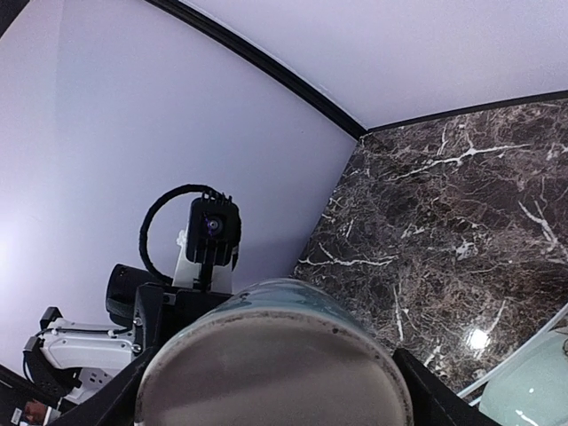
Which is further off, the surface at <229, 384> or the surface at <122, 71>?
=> The surface at <122, 71>.
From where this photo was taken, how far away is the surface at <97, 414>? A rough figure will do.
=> It's about 5cm away.
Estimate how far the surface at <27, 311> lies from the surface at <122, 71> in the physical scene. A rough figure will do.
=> Roughly 60cm in a straight line.
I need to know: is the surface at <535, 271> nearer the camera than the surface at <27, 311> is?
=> yep
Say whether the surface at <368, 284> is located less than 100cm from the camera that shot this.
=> yep
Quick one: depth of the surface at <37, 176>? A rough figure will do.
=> The depth is 52cm.
